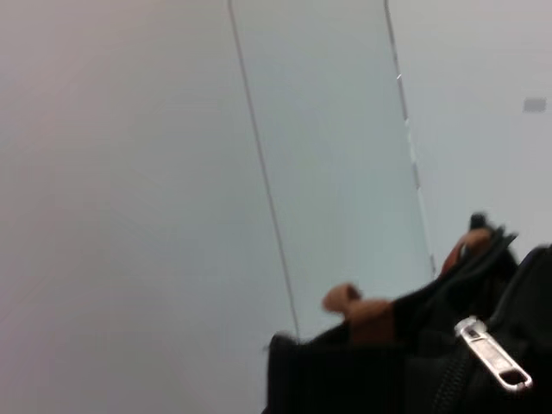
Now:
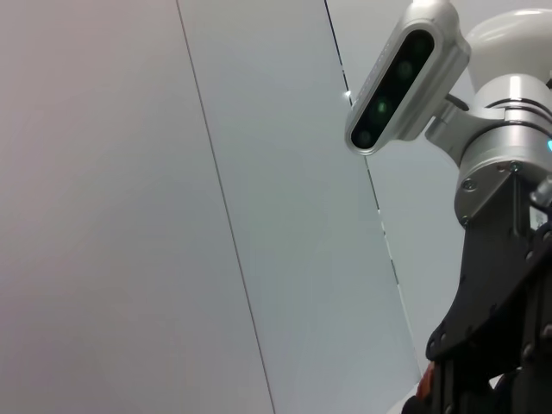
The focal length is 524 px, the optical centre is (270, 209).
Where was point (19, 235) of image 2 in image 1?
[36, 110]
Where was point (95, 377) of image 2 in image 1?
[118, 255]
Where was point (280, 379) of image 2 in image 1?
[297, 269]
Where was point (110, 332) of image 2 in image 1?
[132, 213]
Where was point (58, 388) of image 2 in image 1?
[82, 263]
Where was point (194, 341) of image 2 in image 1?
[214, 229]
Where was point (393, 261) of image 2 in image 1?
[416, 163]
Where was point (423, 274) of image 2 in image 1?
[445, 177]
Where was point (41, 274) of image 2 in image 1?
[61, 151]
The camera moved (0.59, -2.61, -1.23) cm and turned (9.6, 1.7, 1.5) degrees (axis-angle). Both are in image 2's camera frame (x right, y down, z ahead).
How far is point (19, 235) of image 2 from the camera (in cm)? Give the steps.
In image 1: (36, 110)
Lens distortion: small
Without the rotation = (36, 110) rotated by (-9.6, -1.7, -1.5) degrees = (20, 205)
Parallax in y = 205 − 235 = -30 px
Pixels from centre = 205 − 209 = -4 px
Depth = (focal length × move down − pixels from centre × move ahead) / parallax = (524 × (-2.61) − (-4) × (-1.23)) / (-30) = (-1367.64 − 4.92) / (-30) = -1372.56 / (-30) = 45.8 cm
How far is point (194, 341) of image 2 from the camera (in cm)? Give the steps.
In image 1: (214, 229)
Lens distortion: small
Without the rotation = (214, 229) rotated by (-9.6, -1.7, -1.5) degrees = (199, 320)
Parallax in y = 320 − 341 = -21 px
Pixels from centre = 320 − 209 = 111 px
Depth = (focal length × move down − pixels from centre × move ahead) / parallax = (524 × (-2.61) − 111 × (-1.23)) / (-21) = (-1367.64 − (-136.53)) / (-21) = -1231.11 / (-21) = 58.6 cm
